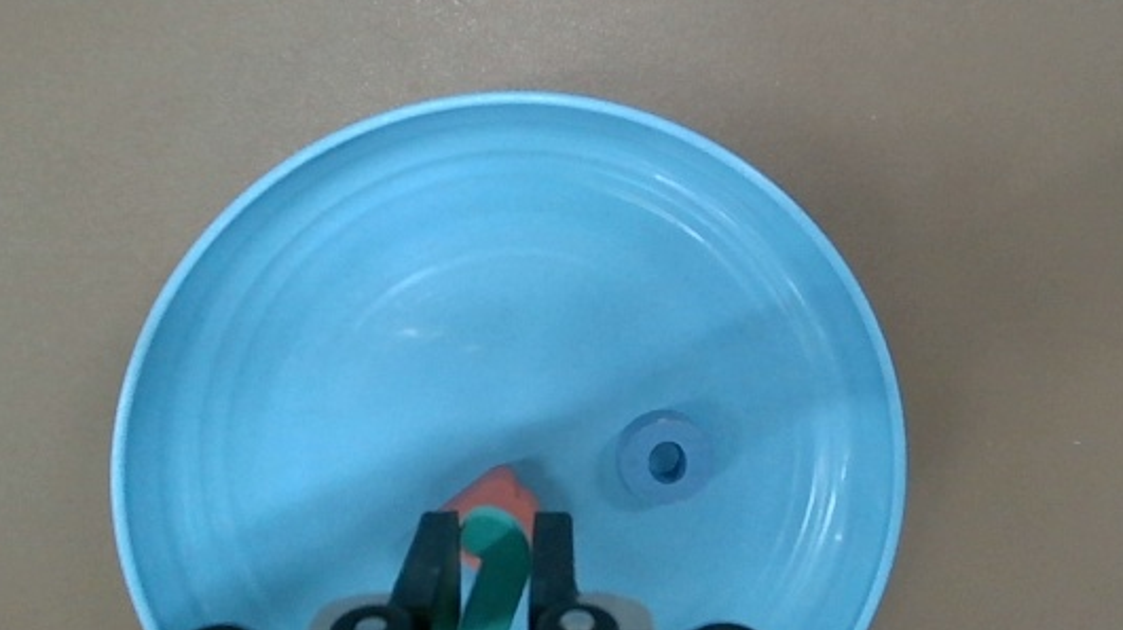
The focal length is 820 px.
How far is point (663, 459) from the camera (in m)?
0.220
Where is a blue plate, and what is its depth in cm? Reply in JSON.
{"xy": [485, 282], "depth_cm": 21.6}
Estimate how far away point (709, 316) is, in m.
0.215
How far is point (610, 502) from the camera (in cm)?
22.1
